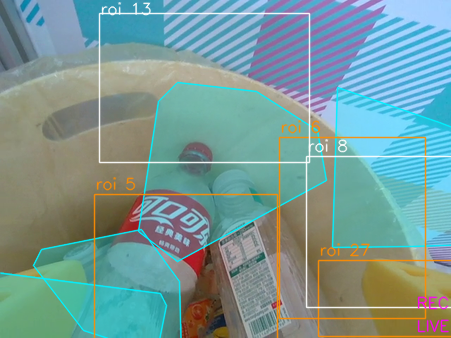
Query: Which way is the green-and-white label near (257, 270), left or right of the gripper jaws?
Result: Right.
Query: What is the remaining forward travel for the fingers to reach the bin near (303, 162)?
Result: 4.9in.
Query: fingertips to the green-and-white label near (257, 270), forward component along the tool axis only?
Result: 2.2in.
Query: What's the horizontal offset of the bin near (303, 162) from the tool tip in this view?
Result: Right by 2.4in.
